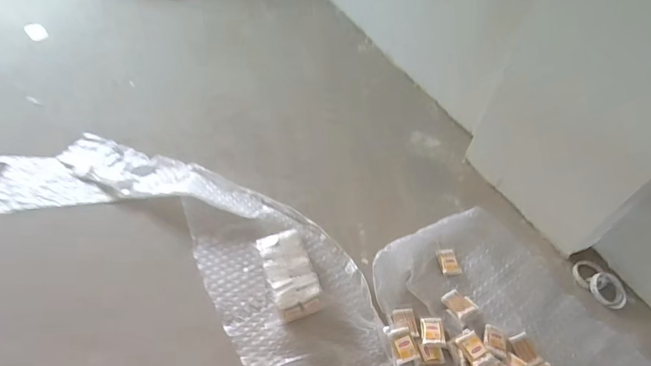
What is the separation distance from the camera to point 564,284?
1034 millimetres

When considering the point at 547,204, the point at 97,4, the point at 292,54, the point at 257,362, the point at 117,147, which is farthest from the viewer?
the point at 97,4

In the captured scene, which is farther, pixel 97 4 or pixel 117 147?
pixel 97 4

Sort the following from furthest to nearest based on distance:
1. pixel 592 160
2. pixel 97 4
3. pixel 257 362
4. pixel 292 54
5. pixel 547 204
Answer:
pixel 97 4, pixel 292 54, pixel 547 204, pixel 592 160, pixel 257 362

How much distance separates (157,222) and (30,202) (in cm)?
41.5

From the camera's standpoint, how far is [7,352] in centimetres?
79.7

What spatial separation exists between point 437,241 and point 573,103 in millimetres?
510

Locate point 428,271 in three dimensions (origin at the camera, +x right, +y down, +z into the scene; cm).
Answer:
(28.3, 24.4, 103.7)

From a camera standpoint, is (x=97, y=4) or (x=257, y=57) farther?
(x=97, y=4)

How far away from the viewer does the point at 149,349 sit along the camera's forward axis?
3.299 ft

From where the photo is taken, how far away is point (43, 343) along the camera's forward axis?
0.852 m

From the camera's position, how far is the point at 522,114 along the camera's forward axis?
3.696 feet

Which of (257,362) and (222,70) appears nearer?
(257,362)

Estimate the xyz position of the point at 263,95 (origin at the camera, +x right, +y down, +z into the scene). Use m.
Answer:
(-0.230, -0.324, 1.400)

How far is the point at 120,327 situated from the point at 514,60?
4.296 ft

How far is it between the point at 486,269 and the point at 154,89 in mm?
1376

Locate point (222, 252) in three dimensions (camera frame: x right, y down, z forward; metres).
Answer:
(-0.291, 0.196, 1.064)

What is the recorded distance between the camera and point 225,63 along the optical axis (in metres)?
1.592

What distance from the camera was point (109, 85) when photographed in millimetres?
1525

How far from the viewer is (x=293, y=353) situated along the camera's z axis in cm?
89.5

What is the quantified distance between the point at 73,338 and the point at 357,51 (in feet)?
4.843

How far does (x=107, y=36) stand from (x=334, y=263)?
1501 millimetres

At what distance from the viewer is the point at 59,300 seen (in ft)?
2.951
